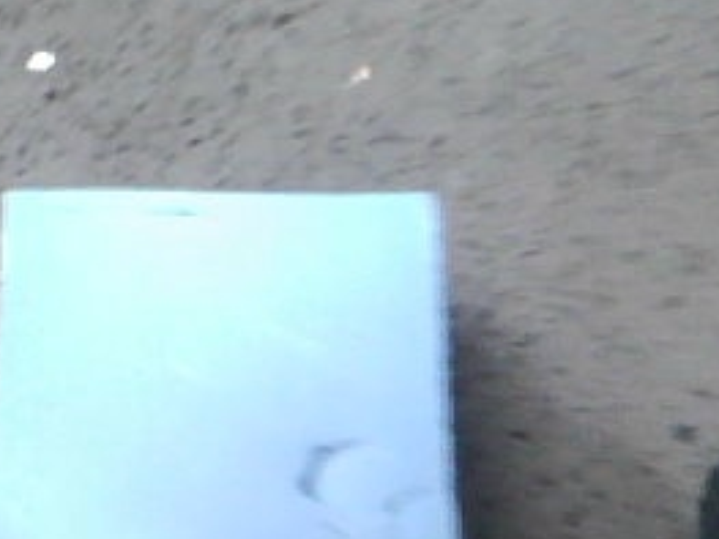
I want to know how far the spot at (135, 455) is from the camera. The camera is separated from the spot at (135, 455) by 173 millimeters.
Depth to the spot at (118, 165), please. The depth at the spot at (118, 165) is 243 millimeters.
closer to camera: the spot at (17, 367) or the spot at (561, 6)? Of the spot at (17, 367) and the spot at (561, 6), nearest the camera position is the spot at (17, 367).
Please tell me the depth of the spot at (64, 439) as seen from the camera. The spot at (64, 439) is at a depth of 173 millimeters.
